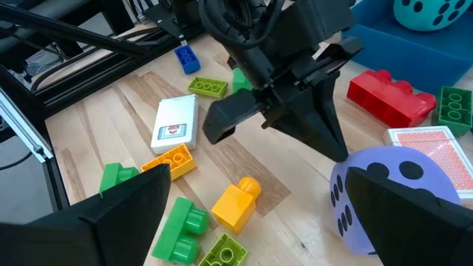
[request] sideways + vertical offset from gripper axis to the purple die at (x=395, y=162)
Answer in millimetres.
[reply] You'd move 125 millimetres right and 40 millimetres down.
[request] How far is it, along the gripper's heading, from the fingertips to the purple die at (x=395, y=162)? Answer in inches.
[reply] About 3.5 inches, forward only.
